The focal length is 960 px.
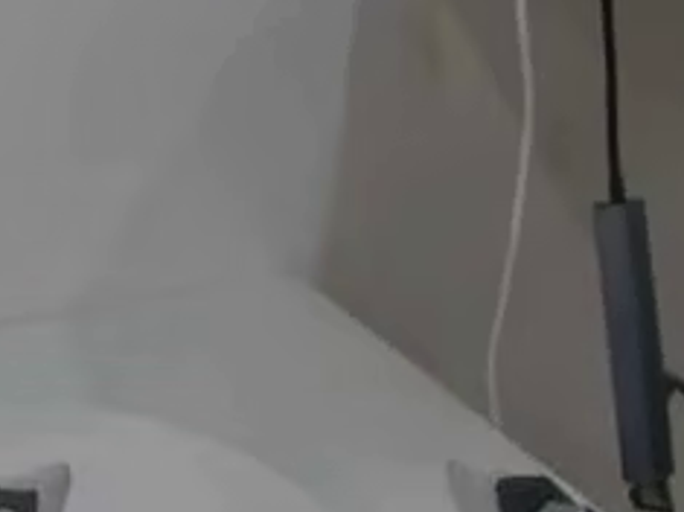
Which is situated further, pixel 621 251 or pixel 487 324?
pixel 487 324

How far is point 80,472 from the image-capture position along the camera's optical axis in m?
0.38

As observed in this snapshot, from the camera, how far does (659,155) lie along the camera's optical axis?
73.2 cm

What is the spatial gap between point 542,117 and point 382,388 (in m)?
0.29

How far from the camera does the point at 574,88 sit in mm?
683

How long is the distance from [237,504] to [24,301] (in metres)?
0.27

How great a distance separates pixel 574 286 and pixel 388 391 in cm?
30.1

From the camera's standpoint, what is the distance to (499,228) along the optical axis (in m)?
0.69

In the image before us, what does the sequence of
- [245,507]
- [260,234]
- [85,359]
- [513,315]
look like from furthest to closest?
[513,315]
[260,234]
[85,359]
[245,507]

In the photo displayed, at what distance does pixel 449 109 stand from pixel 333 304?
0.527ft

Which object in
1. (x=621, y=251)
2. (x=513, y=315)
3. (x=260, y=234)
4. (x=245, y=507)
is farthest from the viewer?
(x=513, y=315)

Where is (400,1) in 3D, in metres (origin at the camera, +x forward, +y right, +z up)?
(0.616, 0.035, 0.162)

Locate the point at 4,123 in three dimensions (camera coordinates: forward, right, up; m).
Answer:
(0.528, -0.195, 0.076)

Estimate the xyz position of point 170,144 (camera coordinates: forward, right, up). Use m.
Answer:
(0.574, -0.106, 0.068)

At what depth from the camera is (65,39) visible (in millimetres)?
532

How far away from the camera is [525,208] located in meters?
0.70

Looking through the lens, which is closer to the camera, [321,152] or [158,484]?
[158,484]

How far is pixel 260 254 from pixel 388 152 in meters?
0.11

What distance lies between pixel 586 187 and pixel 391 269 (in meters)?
0.16

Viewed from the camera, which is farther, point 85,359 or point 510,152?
point 510,152

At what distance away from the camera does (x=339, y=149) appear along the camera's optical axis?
0.62 m

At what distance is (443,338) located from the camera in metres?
0.69

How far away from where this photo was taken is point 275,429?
429 millimetres
